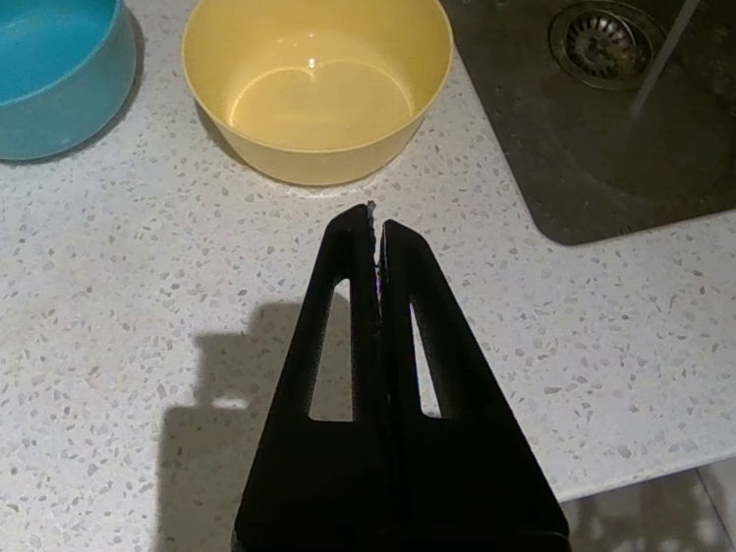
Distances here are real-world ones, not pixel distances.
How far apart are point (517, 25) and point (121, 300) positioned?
0.513m

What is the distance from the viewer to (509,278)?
275 mm

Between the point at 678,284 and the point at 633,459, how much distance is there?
0.079 m

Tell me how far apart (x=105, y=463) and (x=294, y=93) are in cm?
19.0

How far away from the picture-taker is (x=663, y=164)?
0.578 metres

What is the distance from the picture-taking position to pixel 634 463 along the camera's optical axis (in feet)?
0.824

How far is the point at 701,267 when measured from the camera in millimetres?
288

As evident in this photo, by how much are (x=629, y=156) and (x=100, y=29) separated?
454 millimetres

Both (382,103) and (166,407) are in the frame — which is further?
(382,103)

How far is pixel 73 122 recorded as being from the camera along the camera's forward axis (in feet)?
0.876

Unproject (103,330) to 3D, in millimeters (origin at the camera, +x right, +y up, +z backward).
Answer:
(-110, -23, -255)

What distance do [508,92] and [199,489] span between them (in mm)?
479

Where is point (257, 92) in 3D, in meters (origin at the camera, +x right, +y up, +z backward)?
(-0.055, 0.091, -0.310)

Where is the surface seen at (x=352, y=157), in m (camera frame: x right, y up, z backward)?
(-0.007, 0.050, -0.266)

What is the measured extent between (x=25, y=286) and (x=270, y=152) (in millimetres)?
121

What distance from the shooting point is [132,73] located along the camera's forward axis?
29.3cm

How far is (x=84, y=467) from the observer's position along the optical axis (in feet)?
0.762

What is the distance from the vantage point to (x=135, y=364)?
0.820 feet

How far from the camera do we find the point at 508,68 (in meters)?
0.607

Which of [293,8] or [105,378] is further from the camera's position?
[293,8]
